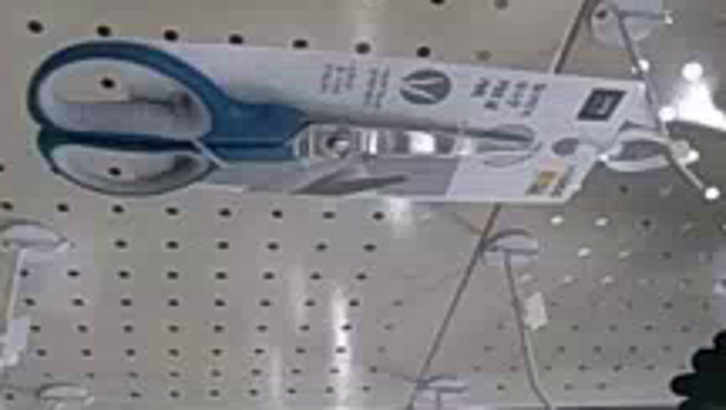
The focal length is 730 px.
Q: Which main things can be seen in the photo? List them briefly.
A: Scissors, card packaging, hooks, pegboard
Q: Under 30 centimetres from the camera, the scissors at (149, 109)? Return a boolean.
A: true
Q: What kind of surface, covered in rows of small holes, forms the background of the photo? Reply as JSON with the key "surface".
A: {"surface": "pegboard"}
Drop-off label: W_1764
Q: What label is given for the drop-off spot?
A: The drop-off label is W_1764.
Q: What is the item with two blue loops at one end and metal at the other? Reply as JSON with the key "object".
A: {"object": "scissors"}
